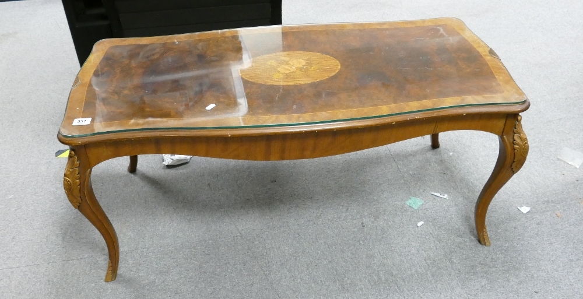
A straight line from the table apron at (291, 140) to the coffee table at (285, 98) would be 0.11 metres long.
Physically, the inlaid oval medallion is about 0.25 metres in length.
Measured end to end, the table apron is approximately 0.95 metres.
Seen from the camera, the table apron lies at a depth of 1.37 metres.
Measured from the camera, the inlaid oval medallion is 1.54 metres away.
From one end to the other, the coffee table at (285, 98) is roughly 1.06 metres.
